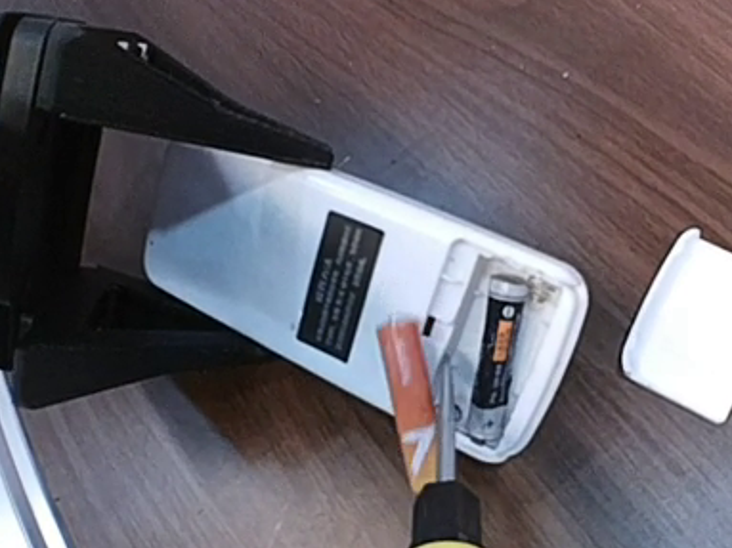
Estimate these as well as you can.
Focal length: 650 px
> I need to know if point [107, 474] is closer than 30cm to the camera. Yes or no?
yes
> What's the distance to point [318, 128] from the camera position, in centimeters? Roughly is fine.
Around 25cm.
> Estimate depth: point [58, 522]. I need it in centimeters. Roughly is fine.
Depth: 22cm.
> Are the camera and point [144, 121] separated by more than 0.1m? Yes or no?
yes
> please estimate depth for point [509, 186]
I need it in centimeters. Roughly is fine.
Depth: 21cm.
